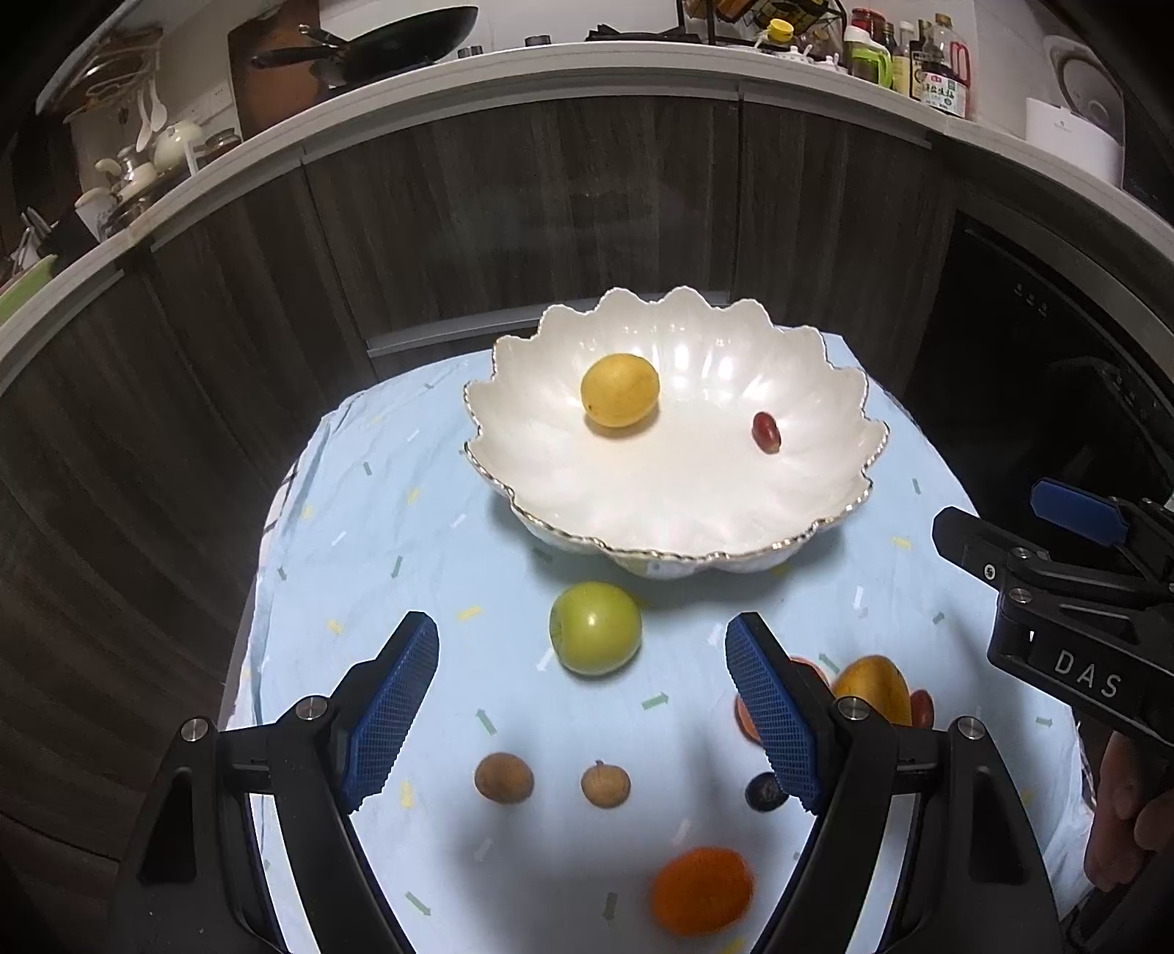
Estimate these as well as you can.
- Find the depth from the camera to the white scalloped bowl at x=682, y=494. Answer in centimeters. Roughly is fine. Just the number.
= 30
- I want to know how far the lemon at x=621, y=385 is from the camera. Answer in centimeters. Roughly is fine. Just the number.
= 31
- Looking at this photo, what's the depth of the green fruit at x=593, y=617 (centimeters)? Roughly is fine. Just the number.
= 21
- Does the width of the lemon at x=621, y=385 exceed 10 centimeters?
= No
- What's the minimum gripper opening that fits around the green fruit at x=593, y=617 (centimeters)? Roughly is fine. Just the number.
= 5
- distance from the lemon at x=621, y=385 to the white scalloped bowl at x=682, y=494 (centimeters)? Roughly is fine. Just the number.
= 9
